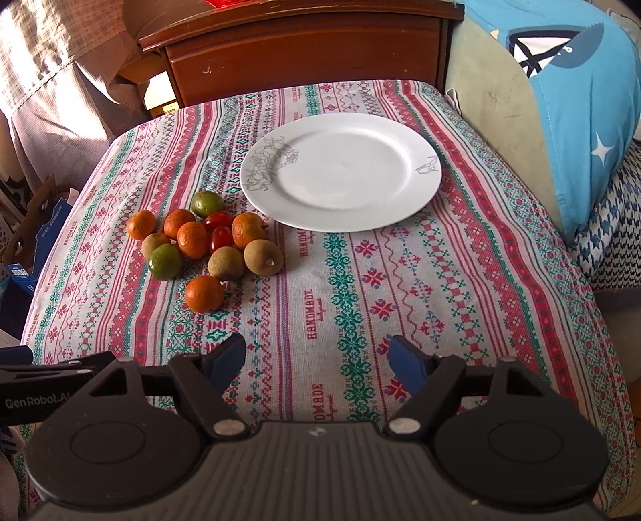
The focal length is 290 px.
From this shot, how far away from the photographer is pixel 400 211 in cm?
24.1

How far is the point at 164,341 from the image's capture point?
0.669ft

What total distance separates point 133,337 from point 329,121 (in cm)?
32.0

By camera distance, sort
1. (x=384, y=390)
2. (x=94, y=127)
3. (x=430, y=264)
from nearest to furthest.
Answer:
(x=384, y=390) < (x=430, y=264) < (x=94, y=127)

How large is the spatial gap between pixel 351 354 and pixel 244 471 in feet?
0.50

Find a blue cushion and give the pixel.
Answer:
(577,100)

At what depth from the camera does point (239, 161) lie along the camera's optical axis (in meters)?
0.33

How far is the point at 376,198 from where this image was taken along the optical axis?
264mm

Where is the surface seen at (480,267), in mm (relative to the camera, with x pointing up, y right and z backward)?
(2, 132, -215)

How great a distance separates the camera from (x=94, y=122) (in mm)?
447

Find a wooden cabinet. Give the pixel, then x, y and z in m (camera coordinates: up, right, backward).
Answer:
(305, 52), at (0.328, -0.017, -0.366)

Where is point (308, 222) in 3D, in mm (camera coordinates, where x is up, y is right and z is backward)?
(38, -7, -243)

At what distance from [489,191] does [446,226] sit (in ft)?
0.25

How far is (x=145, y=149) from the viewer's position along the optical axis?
38.7cm

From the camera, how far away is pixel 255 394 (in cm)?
17.4

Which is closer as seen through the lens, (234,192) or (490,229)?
(490,229)

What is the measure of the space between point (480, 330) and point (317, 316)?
117 millimetres

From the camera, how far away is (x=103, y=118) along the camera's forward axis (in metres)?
0.46

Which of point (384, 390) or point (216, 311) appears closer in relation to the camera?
point (384, 390)
